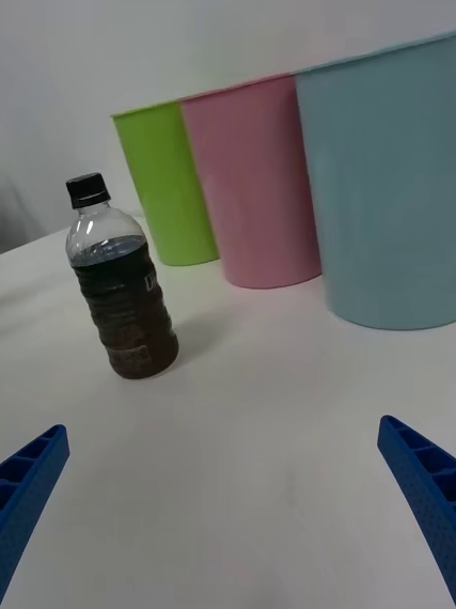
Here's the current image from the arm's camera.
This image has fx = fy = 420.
Prompt: Do you think the point at (352, 143) or the point at (406, 463) is closer to the camera? Reply in plain English.
Response: Comparing how far the point at (352, 143) and the point at (406, 463) are from the camera, the nearer is the point at (406, 463).

Prompt: Which is the far one, the point at (438, 369) or the point at (153, 343)? Reply in plain English.
Response: Of the point at (438, 369) and the point at (153, 343), the one sitting further away is the point at (153, 343).

Prompt: Check whether the distance from the camera to the point at (287, 418) is below 20 centimetres.
Response: no

Prompt: How far from the camera would you say the point at (83, 212) is in cm? Reply in plain English.
Response: The distance from the camera to the point at (83, 212) comes out to 33.9 centimetres.

Prompt: camera to the point at (311, 115) distance pls
In cm, please. Reply in plain English.
Response: The point at (311, 115) appears at a camera distance of 33.9 centimetres.

Prompt: Calculate the distance from the point at (287, 418) to the point at (153, 343). In cm, please. Reply in plain English.
Response: The estimated distance from the point at (153, 343) to the point at (287, 418) is 14.1 centimetres.

